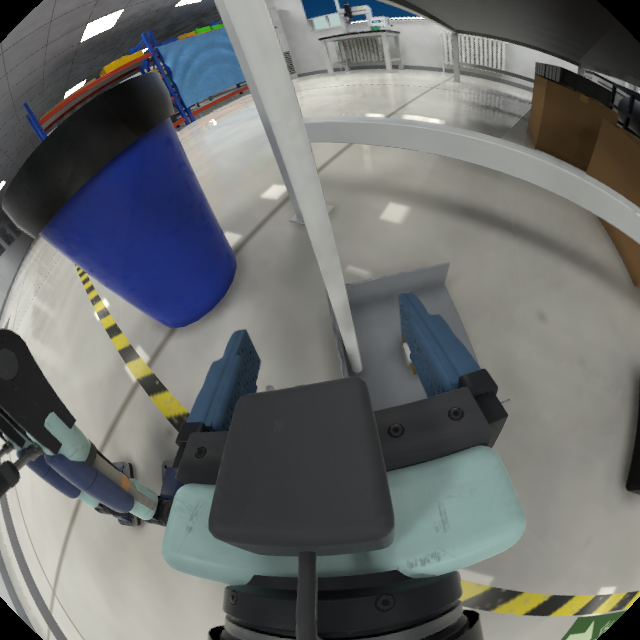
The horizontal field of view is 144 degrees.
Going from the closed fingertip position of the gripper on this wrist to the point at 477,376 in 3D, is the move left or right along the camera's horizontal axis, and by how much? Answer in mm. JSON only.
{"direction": "right", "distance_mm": 54}

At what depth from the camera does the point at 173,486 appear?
351 mm

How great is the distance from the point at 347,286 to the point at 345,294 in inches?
8.50

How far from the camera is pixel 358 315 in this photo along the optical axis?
19.49 inches

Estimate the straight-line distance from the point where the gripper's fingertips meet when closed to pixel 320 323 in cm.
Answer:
35.1

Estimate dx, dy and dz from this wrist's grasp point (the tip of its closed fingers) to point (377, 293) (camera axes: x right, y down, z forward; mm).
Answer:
(109, -58, 329)

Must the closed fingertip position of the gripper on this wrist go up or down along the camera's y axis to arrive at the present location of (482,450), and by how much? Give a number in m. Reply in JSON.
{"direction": "down", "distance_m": 0.026}

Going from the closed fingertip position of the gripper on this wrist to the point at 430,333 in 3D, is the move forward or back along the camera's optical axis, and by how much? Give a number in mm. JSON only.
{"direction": "back", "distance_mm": 49}

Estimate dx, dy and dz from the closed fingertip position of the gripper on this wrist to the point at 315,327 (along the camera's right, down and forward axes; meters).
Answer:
(-0.012, 0.008, 0.349)

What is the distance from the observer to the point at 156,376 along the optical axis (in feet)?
1.752

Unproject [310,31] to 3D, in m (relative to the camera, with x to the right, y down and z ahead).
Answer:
(-0.177, -5.381, 2.524)

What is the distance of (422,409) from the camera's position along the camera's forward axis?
6.6 cm

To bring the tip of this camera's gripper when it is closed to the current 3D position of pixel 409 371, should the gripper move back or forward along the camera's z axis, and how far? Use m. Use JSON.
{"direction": "forward", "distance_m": 0.259}

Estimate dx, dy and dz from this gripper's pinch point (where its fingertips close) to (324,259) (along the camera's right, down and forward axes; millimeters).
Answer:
(0, -54, 39)

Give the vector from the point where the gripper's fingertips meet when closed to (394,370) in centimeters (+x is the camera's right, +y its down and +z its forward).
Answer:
(12.6, 8.1, 26.7)

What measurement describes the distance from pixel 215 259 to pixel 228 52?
17.750 ft

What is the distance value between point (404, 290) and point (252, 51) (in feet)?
1.548

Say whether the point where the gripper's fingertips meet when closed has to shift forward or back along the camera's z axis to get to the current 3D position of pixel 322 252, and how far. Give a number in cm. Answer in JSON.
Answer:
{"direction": "forward", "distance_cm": 3.3}

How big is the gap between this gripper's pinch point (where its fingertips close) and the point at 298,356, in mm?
334

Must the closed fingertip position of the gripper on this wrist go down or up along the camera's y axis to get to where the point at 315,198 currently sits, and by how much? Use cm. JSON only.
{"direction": "up", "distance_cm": 8.4}
